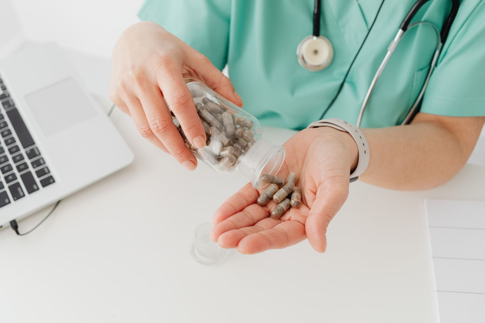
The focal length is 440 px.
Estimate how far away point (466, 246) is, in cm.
45.8
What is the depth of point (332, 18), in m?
0.49
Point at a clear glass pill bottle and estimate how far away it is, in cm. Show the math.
Position in the image: (232, 138)
Opposite edges: (188, 84), (270, 174)
Apparent size = √((270 − 188)² + (174 − 84)²) = 122 px
Real size ≈ 11.6 cm
Depth = focal length × real size / apparent size = 440 × 11.6 / 122 = 41.8 cm
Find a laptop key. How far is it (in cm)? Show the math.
Position in the image: (20, 128)
Opposite edges: (11, 109), (29, 146)
Apparent size = √((29 − 11)² + (146 − 109)²) = 41 px
Real size ≈ 4.8 cm
Depth = focal length × real size / apparent size = 440 × 4.8 / 41 = 51.5 cm
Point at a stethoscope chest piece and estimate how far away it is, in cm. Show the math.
Position in the image: (315, 53)
Opposite edges: (299, 62), (331, 43)
Apparent size = √((331 − 299)² + (62 − 43)²) = 37 px
Real size ≈ 4.2 cm
Depth = focal length × real size / apparent size = 440 × 4.2 / 37 = 49.9 cm
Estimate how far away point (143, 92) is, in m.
0.41
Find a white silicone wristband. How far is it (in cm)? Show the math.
Position in the image: (356, 138)
Opposite edges: (331, 118), (368, 165)
Apparent size = √((368 − 331)² + (165 − 118)²) = 60 px
Real size ≈ 6.0 cm
Depth = focal length × real size / apparent size = 440 × 6.0 / 60 = 44.0 cm
